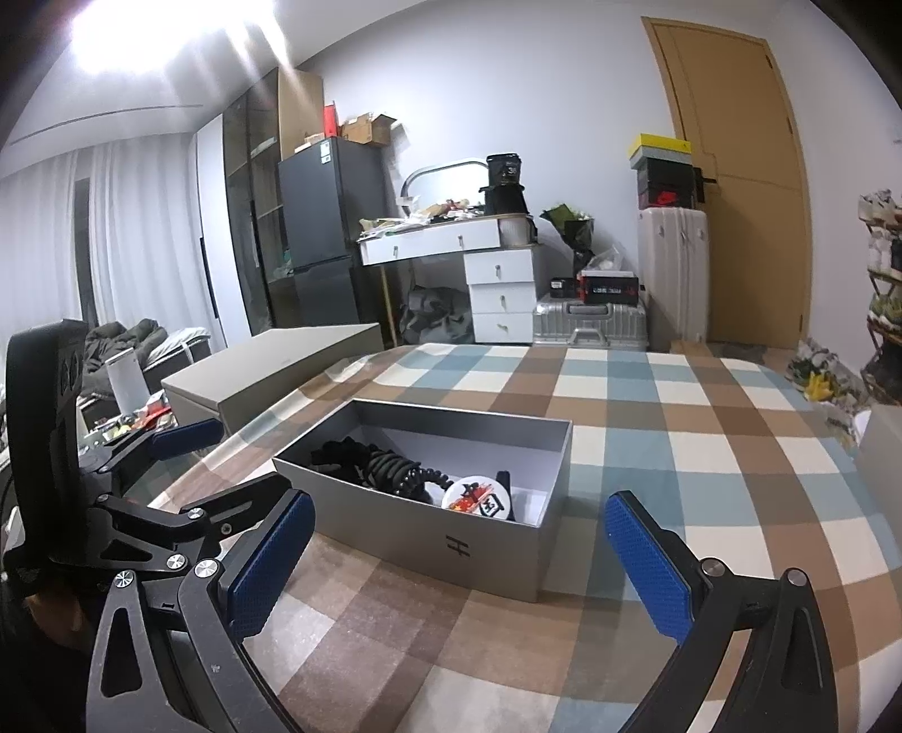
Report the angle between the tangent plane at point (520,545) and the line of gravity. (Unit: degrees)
2 deg
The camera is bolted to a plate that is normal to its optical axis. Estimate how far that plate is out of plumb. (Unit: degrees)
20 deg
